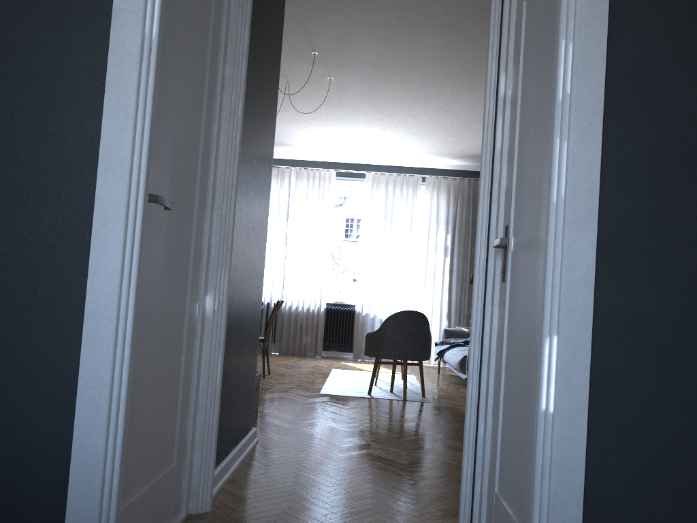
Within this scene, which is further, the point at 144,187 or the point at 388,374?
the point at 388,374

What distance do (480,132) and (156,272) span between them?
612 centimetres

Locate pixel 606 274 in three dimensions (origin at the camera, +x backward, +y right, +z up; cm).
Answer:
(-141, 60, -1)

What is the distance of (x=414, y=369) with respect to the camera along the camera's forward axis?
318 inches

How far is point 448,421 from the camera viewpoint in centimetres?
455

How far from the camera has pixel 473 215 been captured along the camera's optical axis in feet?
29.1

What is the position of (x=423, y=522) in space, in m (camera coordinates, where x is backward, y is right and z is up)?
(-2.40, 0.30, -1.00)

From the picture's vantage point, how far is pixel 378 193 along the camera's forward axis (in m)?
8.93

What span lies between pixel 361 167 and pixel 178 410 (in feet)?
24.2

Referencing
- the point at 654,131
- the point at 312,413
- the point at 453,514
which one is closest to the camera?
the point at 654,131

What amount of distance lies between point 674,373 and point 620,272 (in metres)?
0.26

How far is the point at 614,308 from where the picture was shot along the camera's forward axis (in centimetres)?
140

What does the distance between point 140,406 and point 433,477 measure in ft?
5.73

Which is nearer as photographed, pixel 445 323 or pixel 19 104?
pixel 19 104

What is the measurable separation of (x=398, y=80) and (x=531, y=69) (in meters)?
3.95

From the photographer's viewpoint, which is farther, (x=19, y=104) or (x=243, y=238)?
(x=243, y=238)

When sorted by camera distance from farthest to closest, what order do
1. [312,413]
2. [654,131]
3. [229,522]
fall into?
1. [312,413]
2. [229,522]
3. [654,131]

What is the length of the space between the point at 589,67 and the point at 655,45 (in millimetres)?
181

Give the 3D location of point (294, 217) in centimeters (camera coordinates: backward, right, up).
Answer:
(-896, -80, 79)

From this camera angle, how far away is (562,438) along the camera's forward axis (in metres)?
1.36

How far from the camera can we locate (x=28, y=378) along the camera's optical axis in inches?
56.8

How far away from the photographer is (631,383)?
1.39 meters

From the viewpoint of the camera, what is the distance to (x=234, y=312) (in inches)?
112
